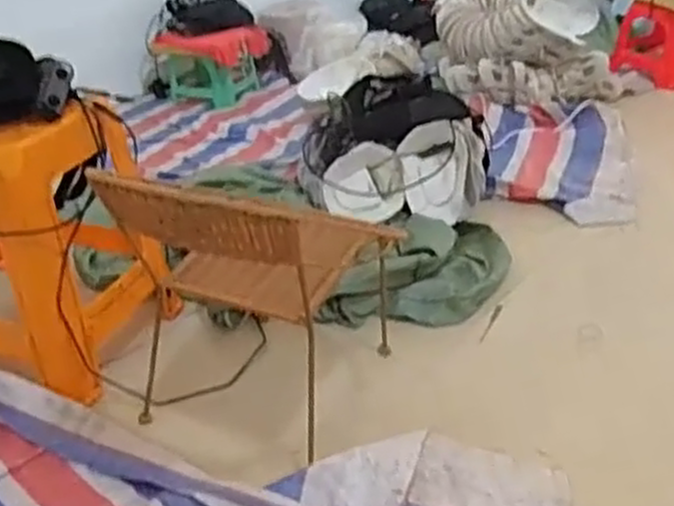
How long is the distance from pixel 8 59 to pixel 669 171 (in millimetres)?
1814

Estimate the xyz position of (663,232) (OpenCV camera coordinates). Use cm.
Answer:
(78.3, -4.7, 189.8)

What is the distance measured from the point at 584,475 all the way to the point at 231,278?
0.625m

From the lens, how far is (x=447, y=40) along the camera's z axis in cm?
250.7

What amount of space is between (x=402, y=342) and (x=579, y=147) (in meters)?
1.008

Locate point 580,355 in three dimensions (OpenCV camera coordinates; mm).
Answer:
(461, 195, 1481)

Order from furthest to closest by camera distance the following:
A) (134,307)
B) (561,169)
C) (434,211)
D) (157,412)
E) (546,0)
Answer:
(546,0) → (561,169) → (434,211) → (134,307) → (157,412)

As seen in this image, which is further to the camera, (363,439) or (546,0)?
(546,0)

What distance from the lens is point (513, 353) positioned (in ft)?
4.752

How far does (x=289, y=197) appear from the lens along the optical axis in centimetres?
173.2

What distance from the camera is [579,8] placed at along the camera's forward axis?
2637mm

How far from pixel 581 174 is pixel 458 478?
114.1cm

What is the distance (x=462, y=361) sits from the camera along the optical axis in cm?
141.1

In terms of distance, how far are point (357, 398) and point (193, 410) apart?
286 millimetres

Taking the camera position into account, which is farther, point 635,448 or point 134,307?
point 134,307

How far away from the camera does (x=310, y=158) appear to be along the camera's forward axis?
1909 mm

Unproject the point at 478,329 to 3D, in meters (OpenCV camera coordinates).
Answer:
(0.271, 0.147, 1.497)

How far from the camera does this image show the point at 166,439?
1.263m

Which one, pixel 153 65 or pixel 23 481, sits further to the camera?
pixel 153 65

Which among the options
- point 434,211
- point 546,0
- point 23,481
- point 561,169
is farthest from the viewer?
point 546,0

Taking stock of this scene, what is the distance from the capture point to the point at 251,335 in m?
1.515

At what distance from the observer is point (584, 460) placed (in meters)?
1.221

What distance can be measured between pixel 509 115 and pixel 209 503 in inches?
63.05
